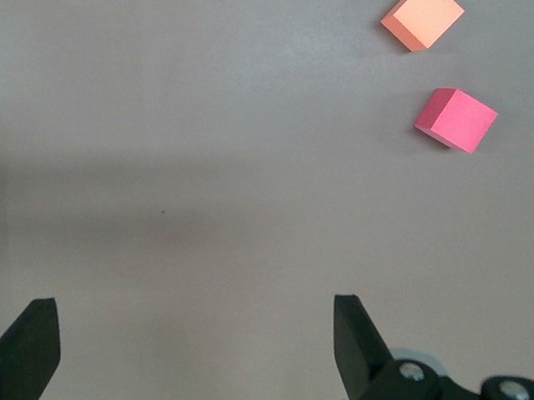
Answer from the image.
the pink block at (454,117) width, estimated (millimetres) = 78
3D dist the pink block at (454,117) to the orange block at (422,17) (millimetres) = 129
